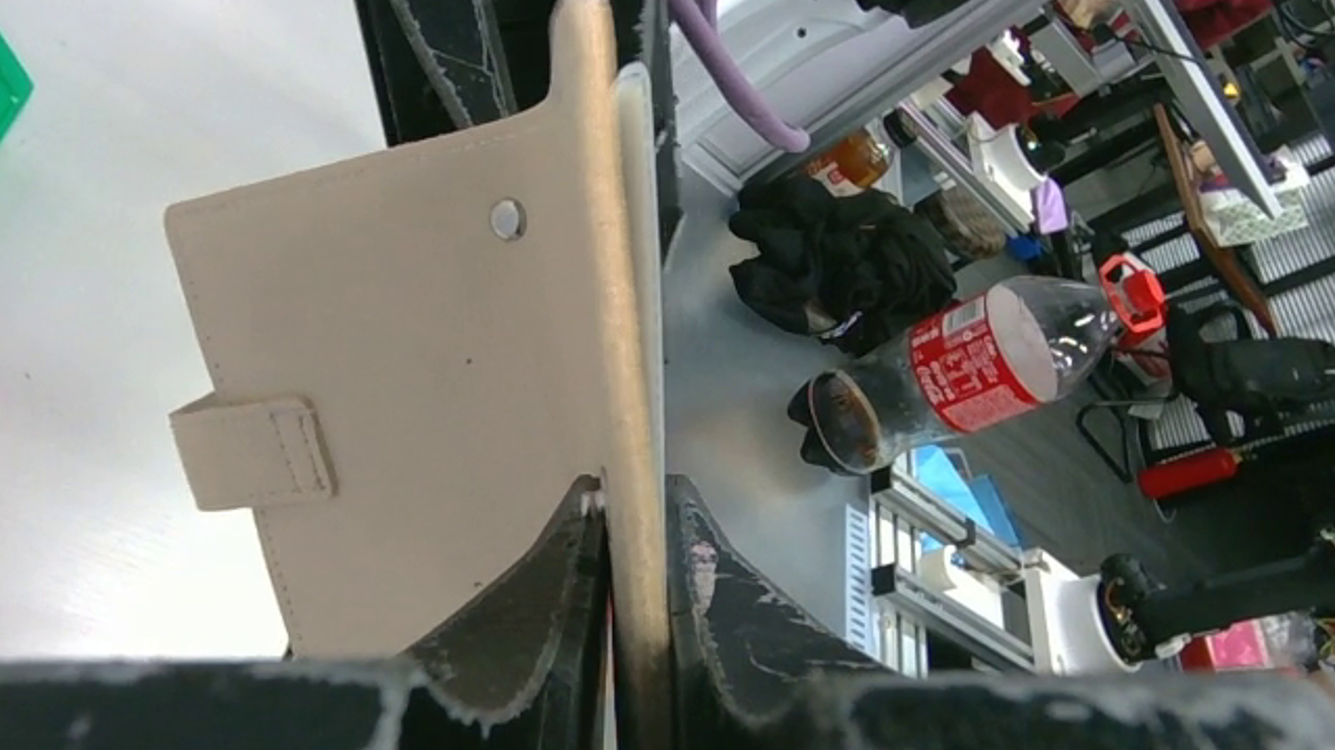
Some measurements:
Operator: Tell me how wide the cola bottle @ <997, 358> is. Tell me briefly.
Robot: A grasp on the cola bottle @ <997, 358> requires a jaw opening of about 10.0 cm.
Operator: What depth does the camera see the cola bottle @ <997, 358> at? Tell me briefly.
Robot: Seen from the camera, the cola bottle @ <997, 358> lies at a depth of 71.6 cm.
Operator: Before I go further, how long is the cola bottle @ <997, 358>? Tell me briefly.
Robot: Tip to tip, the cola bottle @ <997, 358> measures about 31.1 cm.
